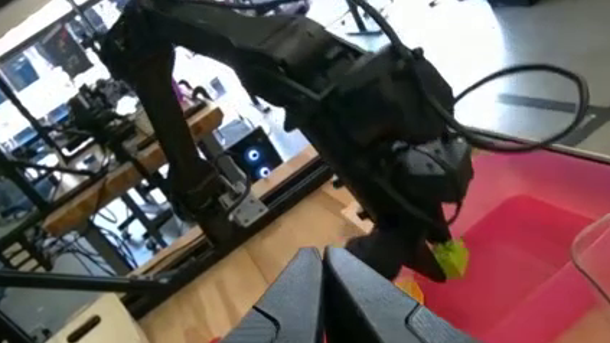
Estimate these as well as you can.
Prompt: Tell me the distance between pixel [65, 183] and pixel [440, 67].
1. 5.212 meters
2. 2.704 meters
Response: 2

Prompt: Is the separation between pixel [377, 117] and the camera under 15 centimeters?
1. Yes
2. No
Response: 2

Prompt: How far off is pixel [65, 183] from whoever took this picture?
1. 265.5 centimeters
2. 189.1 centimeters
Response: 2

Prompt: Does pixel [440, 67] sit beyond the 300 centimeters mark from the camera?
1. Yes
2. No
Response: 1

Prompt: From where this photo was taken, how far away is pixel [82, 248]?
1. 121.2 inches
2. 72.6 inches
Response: 2

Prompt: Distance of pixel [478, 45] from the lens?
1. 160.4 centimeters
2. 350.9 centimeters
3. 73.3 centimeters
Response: 2

